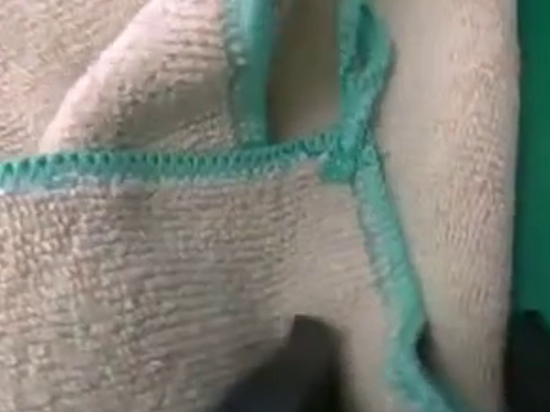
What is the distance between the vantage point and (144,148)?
109mm

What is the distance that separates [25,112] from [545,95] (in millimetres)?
100

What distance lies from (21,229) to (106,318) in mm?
20

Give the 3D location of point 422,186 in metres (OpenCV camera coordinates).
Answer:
(0.025, -0.003, 0.101)

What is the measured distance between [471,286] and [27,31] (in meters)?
0.105

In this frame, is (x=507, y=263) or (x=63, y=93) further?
(x=63, y=93)

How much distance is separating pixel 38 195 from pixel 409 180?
61mm

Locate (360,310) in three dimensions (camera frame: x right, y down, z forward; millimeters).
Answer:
(14, 17, 96)

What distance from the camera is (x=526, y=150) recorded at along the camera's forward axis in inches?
4.06

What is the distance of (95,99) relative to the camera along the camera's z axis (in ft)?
0.359

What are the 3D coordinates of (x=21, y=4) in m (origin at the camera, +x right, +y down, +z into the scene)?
(-0.052, -0.042, 0.139)

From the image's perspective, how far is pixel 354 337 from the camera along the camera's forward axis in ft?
0.309

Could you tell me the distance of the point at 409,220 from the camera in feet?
0.327

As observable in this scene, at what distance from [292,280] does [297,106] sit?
33 millimetres

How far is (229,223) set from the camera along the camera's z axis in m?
0.107

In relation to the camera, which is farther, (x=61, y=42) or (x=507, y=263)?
(x=61, y=42)

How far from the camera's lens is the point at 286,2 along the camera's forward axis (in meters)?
0.117

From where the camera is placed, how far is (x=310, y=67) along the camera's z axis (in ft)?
0.383

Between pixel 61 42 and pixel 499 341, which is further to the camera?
pixel 61 42

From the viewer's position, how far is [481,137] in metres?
0.100

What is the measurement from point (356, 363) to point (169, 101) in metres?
0.054
